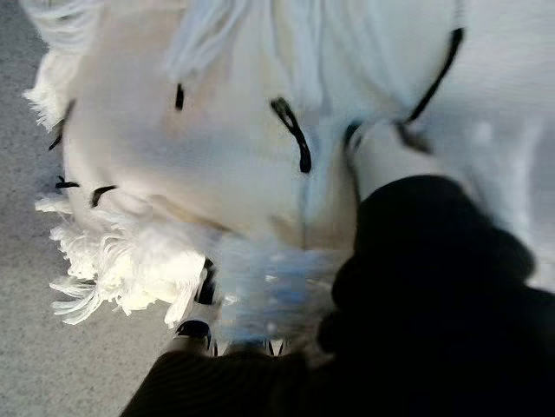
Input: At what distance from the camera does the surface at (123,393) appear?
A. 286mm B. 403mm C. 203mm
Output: A. 286mm
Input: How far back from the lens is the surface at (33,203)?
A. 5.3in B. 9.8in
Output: B. 9.8in
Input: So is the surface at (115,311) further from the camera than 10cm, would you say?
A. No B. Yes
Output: B. Yes
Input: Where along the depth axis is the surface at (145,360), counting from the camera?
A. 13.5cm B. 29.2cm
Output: B. 29.2cm
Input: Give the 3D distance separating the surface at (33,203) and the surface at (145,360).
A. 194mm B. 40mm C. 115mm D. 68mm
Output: A. 194mm
